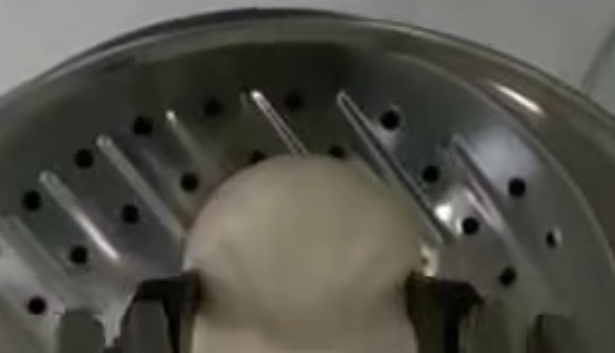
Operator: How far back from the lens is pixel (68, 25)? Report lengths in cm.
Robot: 39.1 cm
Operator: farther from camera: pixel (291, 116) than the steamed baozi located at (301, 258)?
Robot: yes
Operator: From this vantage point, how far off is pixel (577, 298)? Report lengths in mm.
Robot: 304 mm
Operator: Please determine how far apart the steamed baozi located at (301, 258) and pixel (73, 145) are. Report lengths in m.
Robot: 0.089 m
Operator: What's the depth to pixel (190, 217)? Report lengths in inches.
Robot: 10.8 in
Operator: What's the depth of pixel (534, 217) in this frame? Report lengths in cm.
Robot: 29.5 cm
